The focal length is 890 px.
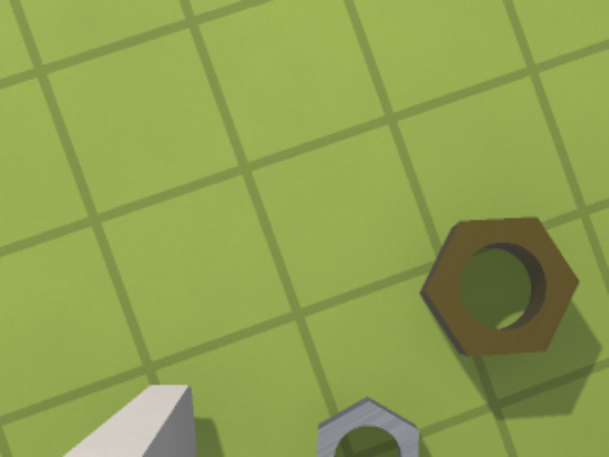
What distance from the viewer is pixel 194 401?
0.178 m

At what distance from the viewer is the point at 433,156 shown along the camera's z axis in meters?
0.181

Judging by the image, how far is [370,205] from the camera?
0.181m

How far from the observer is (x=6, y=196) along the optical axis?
7.23 inches

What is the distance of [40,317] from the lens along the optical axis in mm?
181

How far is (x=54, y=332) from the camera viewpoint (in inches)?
7.11

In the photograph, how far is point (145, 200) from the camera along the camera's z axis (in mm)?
182

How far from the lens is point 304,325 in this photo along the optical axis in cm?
17.9
